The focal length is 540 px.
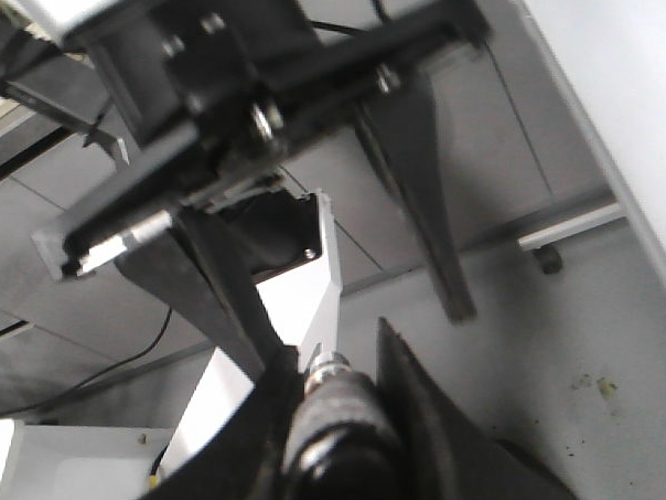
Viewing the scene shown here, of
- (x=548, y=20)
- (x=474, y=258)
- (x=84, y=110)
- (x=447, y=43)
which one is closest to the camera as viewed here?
(x=447, y=43)

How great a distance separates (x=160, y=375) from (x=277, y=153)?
5.162ft

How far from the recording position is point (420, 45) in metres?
0.173

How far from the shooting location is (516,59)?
0.796 m

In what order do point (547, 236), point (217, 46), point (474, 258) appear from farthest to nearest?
1. point (474, 258)
2. point (547, 236)
3. point (217, 46)

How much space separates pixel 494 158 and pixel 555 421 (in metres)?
0.472

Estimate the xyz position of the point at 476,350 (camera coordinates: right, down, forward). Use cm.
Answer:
(29.3, 20.4, 111.5)

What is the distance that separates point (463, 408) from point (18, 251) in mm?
946

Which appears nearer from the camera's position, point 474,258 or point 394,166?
point 394,166

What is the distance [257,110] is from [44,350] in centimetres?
153.7

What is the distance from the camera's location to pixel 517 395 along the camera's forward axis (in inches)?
40.22

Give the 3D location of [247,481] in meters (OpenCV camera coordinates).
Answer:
(-0.010, 0.028, 0.067)

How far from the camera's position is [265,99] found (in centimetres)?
15.3

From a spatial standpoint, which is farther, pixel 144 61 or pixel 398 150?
pixel 398 150

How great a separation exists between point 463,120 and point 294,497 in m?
0.887

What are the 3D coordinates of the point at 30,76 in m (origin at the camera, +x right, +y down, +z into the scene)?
(-0.203, -0.116, 0.364)

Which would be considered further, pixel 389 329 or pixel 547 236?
pixel 547 236

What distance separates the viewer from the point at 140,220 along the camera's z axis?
0.177 m

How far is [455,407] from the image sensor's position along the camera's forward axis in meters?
0.083

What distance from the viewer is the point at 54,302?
4.191 ft

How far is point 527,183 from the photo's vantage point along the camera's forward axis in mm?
1019

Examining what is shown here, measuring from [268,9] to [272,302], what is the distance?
36.3 centimetres

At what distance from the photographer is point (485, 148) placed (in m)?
0.940
